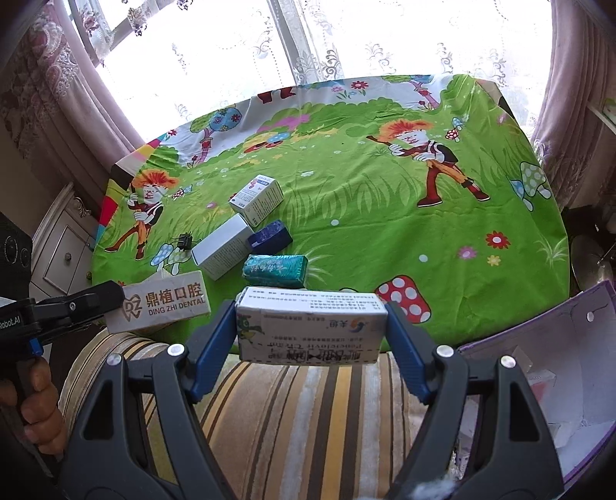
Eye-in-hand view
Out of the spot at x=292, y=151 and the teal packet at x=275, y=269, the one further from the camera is the spot at x=292, y=151.
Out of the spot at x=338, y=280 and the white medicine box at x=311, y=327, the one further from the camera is the spot at x=338, y=280.
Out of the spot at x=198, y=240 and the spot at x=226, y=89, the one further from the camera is the spot at x=226, y=89.
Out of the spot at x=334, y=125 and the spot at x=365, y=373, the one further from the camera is the spot at x=334, y=125.
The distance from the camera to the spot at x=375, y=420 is 11.5 cm.
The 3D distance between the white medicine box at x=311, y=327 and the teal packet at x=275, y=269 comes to 15.2 cm.
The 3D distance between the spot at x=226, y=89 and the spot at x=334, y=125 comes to 42.8 cm.
